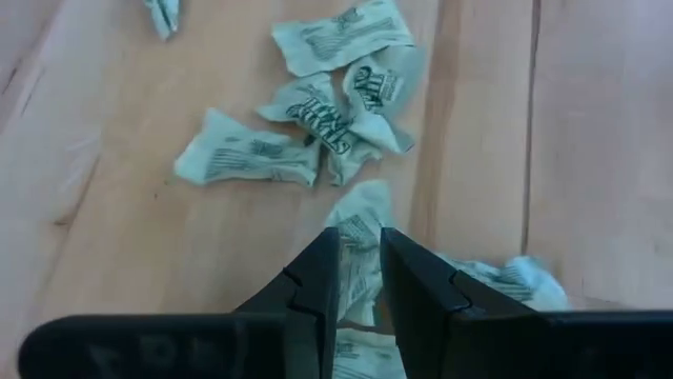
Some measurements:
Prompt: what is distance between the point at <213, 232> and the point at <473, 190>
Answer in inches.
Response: ~4.1 in

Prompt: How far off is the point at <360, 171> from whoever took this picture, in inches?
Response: ~5.5 in

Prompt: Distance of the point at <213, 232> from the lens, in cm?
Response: ~13.4 cm

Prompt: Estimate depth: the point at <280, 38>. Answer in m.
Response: ~0.150 m

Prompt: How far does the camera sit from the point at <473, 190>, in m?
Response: ~0.137 m

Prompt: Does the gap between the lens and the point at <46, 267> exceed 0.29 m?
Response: Nope

